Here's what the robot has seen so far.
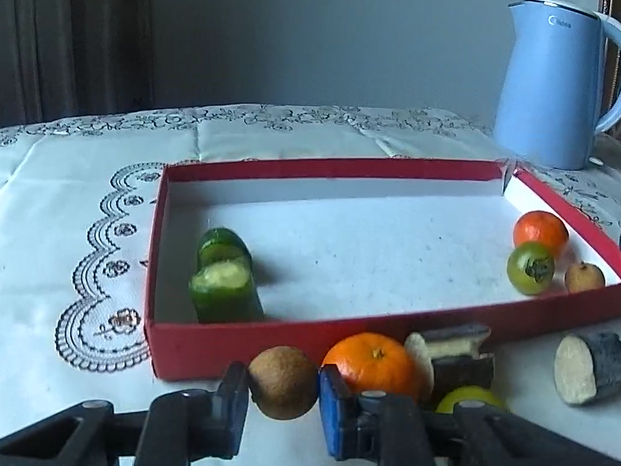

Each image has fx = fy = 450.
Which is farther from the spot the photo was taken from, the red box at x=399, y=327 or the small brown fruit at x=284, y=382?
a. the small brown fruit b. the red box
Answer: b. the red box
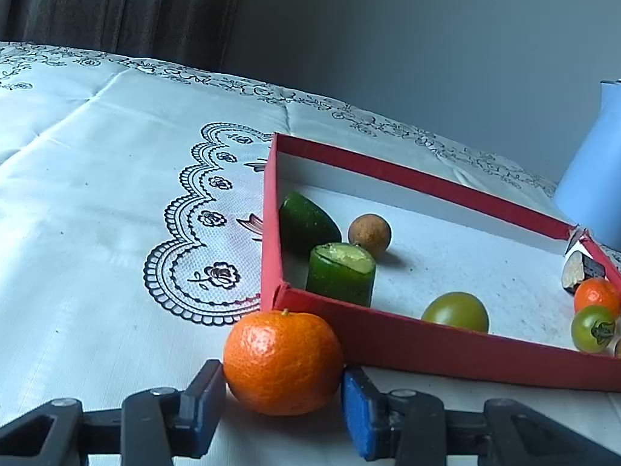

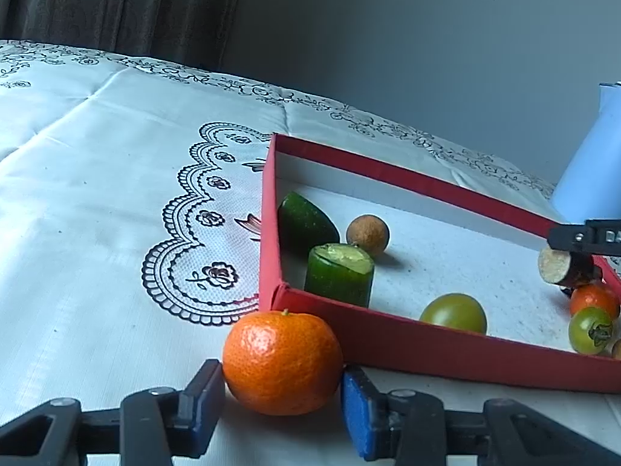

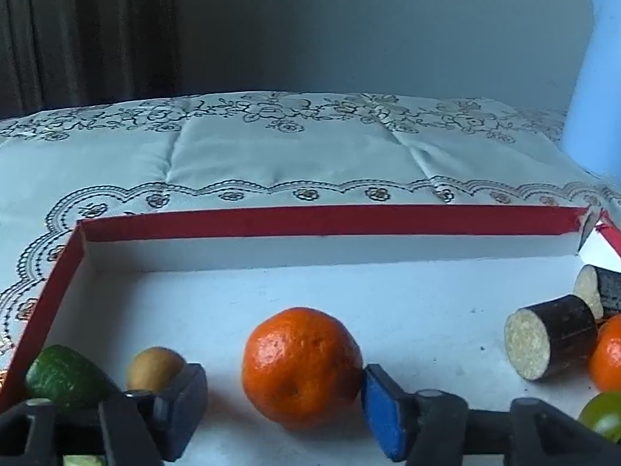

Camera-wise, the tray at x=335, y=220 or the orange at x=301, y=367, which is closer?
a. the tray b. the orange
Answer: b. the orange
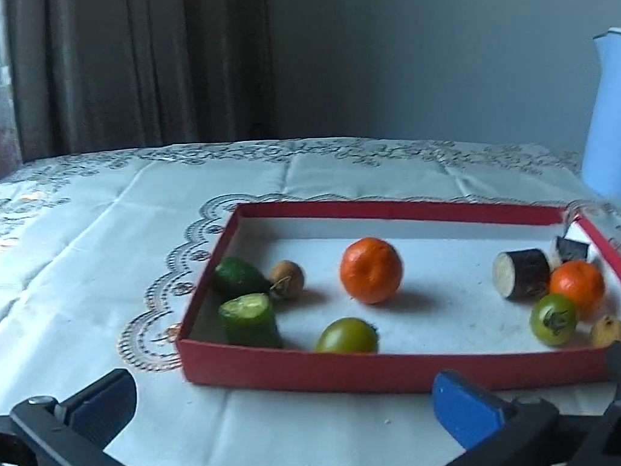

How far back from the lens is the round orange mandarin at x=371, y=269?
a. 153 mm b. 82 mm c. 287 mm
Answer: c. 287 mm
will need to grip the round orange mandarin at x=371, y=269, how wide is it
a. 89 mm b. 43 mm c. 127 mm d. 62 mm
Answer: b. 43 mm
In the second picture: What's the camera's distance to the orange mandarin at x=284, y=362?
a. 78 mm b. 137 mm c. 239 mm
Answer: b. 137 mm
